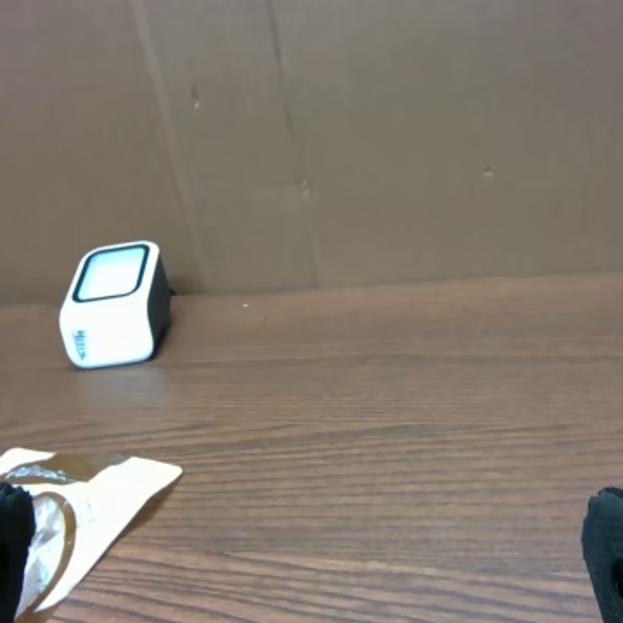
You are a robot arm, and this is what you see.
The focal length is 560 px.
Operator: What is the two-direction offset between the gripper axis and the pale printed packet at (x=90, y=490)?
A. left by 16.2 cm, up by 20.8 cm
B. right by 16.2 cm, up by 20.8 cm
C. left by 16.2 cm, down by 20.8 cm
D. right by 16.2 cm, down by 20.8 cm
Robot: C.
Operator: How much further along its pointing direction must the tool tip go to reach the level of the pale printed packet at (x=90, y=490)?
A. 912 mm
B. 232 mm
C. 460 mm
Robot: B.
